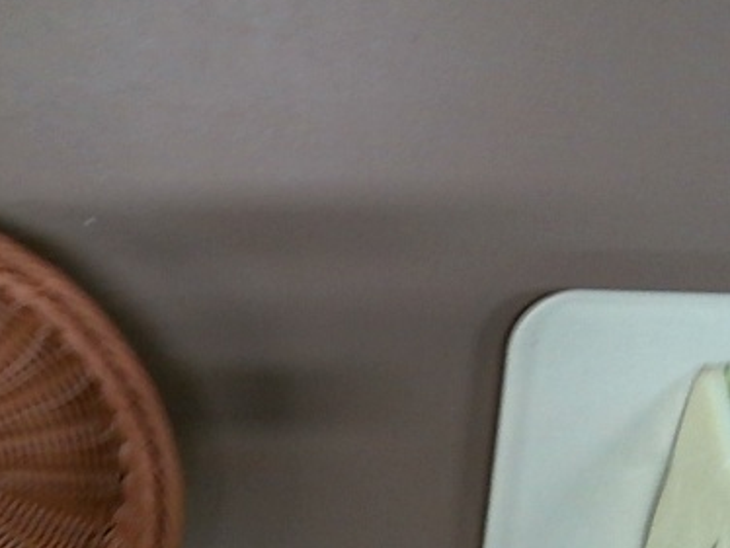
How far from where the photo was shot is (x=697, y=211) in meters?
0.421

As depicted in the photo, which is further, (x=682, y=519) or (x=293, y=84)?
(x=682, y=519)

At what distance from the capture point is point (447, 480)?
1.423 ft

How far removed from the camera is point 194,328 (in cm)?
39.7

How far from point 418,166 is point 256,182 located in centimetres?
8.3

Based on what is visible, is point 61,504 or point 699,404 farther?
point 699,404

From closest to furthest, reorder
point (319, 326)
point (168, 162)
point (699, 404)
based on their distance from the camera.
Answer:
point (168, 162) < point (319, 326) < point (699, 404)

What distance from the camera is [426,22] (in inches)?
15.14

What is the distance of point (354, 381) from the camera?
0.415m

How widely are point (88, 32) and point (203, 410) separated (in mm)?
203

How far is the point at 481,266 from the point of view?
412mm

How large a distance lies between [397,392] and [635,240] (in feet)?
0.485

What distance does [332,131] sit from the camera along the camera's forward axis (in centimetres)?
38.8

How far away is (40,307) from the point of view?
1.060 feet

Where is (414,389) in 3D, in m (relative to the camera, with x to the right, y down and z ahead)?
(0.026, 0.064, 0.420)

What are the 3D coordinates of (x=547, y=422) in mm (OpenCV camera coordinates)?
(100, 83, 432)

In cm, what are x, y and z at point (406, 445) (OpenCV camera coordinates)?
(2.3, 9.7, 42.6)

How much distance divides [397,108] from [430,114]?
0.017 metres

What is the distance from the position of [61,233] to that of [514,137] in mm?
236

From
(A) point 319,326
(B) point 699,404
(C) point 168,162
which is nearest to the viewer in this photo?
(C) point 168,162

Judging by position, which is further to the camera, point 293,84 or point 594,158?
point 594,158

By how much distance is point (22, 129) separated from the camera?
1.203 feet

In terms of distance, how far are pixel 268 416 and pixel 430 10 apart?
224mm
